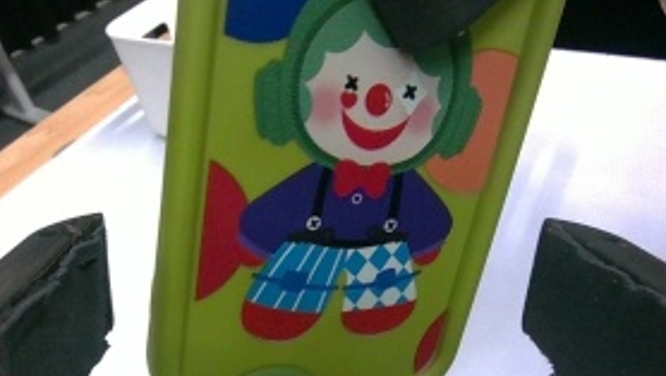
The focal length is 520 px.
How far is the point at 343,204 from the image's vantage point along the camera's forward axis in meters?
0.108

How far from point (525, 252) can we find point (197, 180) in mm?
261

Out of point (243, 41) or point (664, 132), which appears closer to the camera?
point (243, 41)

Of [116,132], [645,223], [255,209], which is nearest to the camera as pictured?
[255,209]

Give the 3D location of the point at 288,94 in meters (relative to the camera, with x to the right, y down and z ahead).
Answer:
(-0.008, -0.017, 0.096)

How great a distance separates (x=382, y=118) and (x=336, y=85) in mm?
12

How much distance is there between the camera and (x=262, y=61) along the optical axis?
0.092m

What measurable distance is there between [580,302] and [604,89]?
40.3cm

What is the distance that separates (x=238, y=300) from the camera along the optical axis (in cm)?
10.4

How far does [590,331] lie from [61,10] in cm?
259.5

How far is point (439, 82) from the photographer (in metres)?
0.109

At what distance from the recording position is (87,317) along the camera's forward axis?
0.077 metres

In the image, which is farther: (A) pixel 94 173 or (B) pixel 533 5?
(A) pixel 94 173

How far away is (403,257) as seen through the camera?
0.390 ft

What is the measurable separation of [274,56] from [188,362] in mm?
63

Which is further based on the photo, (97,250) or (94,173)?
(94,173)

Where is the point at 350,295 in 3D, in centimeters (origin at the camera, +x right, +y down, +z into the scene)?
(0.4, 2.4, 11.6)

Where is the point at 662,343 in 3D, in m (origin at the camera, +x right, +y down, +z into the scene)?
(0.039, 0.019, 0.066)

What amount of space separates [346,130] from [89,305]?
0.057 m

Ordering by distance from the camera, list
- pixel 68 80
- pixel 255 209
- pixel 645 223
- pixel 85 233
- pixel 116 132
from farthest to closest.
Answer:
pixel 68 80 > pixel 116 132 > pixel 645 223 > pixel 255 209 > pixel 85 233

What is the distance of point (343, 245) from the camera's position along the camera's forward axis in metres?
0.111

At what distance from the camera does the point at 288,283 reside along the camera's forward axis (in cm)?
10.8

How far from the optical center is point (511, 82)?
0.116m
